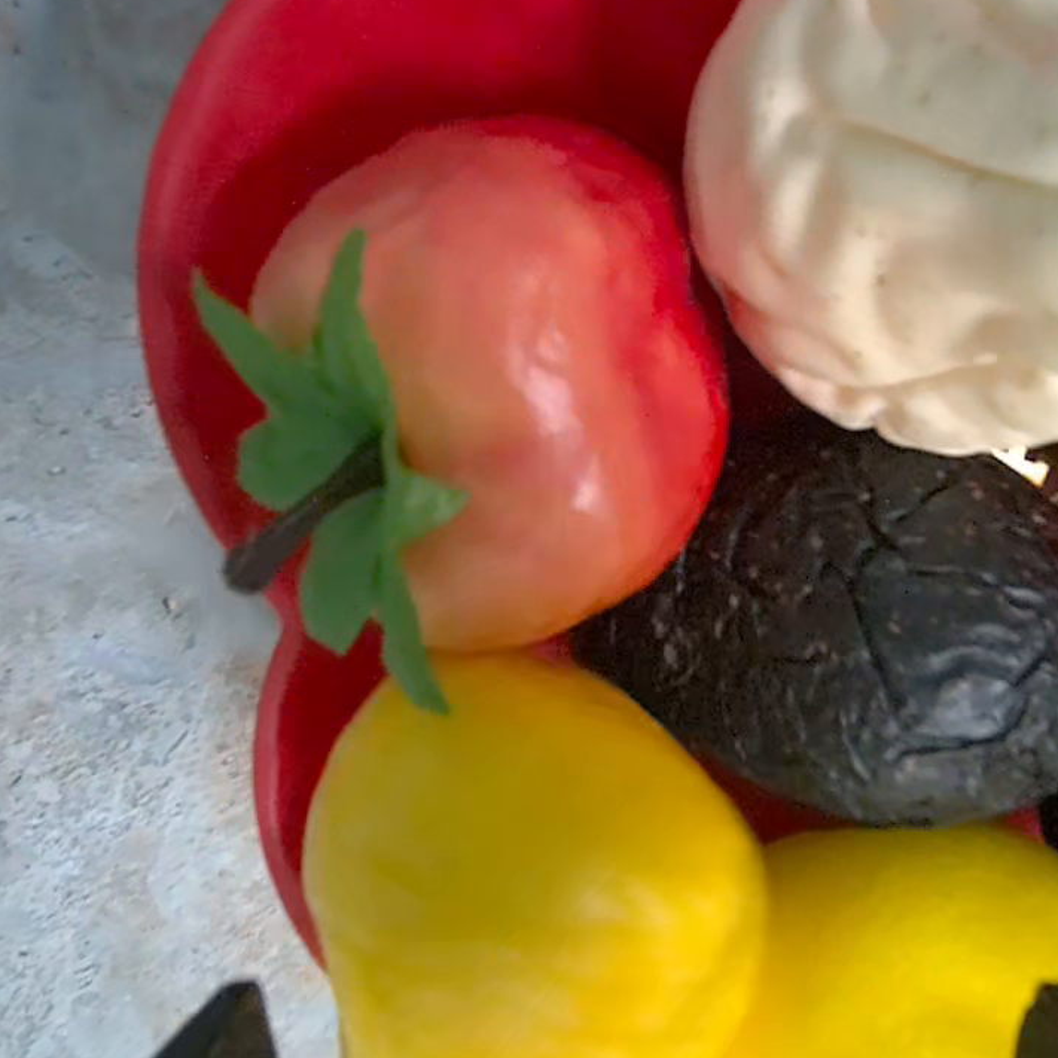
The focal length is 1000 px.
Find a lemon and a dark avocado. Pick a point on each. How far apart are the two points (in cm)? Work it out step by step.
Lemon: pixel (530, 854), depth ~ 10.7 cm
Dark avocado: pixel (877, 631), depth ~ 13.0 cm
Gap in the image plane ~ 4.6 cm
Depth gap = 13.0 - 10.7 = 2.3 cm
Straight-line distance = sqrt(gap in the image plane**2 + depth gap**2) = sqrt(4.6**2 + 2.3**2) = 5.1 cm
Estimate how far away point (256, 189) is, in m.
0.120
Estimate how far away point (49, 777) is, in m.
0.194
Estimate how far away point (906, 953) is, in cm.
12.9
